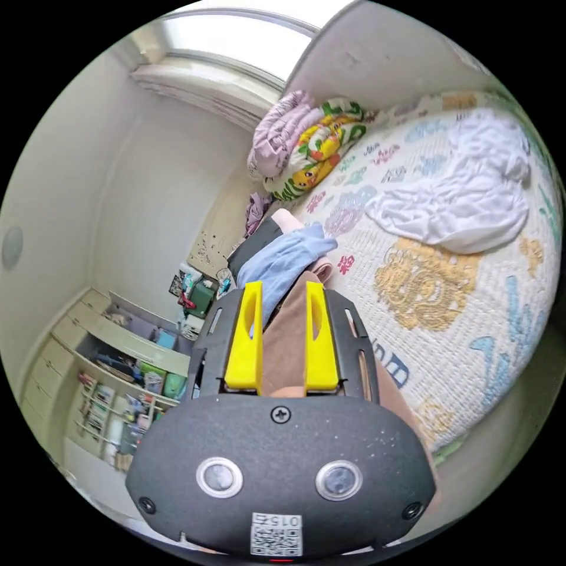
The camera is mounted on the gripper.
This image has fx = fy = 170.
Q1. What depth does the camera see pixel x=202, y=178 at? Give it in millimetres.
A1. 1946

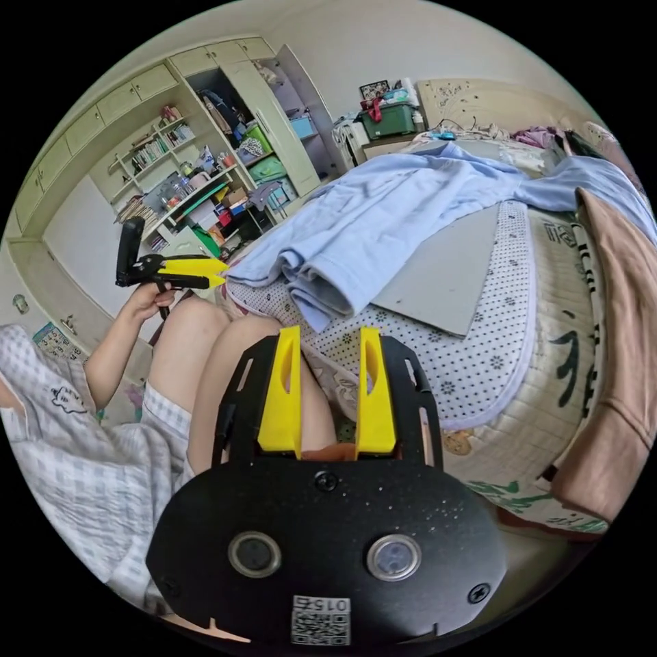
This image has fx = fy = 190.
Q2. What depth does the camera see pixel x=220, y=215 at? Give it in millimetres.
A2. 1971

